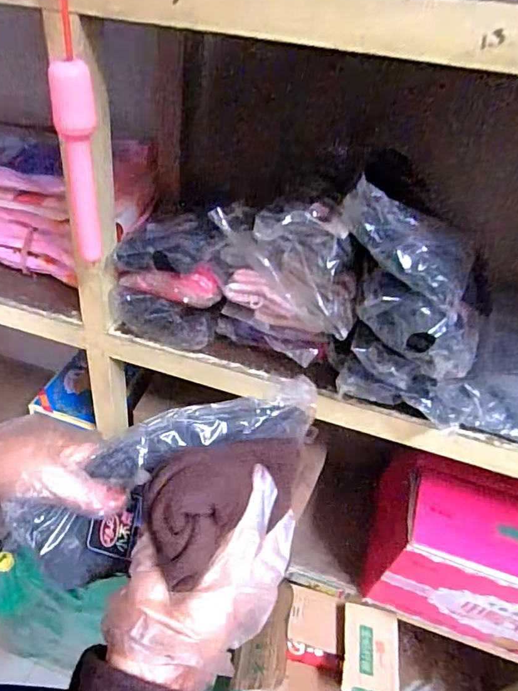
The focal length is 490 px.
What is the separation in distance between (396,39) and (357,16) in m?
0.03

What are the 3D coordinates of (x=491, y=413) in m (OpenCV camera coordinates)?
(0.215, 0.079, 0.507)

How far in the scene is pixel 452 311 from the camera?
432 mm

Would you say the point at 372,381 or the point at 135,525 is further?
the point at 372,381

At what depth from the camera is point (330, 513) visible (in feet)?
2.32

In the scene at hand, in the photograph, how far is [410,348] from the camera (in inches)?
17.68

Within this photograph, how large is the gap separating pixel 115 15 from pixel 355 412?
379 mm

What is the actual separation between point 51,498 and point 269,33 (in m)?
0.33

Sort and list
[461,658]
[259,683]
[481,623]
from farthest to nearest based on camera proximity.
[461,658] > [481,623] > [259,683]

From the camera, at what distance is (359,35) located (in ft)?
1.22

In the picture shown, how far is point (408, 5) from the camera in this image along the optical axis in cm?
36.3

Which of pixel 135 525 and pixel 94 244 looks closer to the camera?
pixel 135 525

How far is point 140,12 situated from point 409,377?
1.112ft

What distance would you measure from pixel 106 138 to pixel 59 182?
131mm

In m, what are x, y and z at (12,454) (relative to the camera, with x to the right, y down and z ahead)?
(-0.145, 0.066, 0.262)

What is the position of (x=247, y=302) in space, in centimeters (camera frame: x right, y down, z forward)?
(-1.8, -2.9, 51.8)

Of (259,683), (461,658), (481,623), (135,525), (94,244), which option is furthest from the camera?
(461,658)

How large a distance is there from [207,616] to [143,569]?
43 mm

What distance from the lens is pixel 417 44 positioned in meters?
0.37

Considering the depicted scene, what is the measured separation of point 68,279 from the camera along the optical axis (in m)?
0.61

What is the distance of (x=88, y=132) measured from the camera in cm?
39.7

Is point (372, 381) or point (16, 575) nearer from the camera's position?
point (372, 381)

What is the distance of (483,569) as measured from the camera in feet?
1.89
